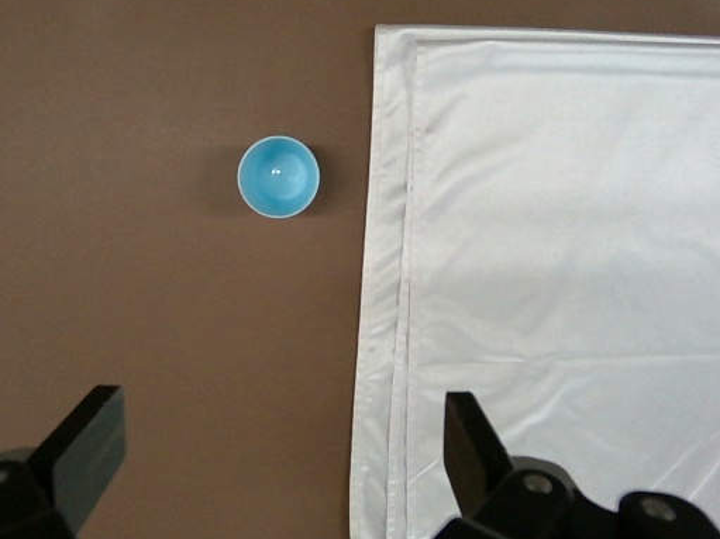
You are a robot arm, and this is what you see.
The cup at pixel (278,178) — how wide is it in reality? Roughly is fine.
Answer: 8 cm
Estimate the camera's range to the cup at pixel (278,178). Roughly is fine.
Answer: 59 cm
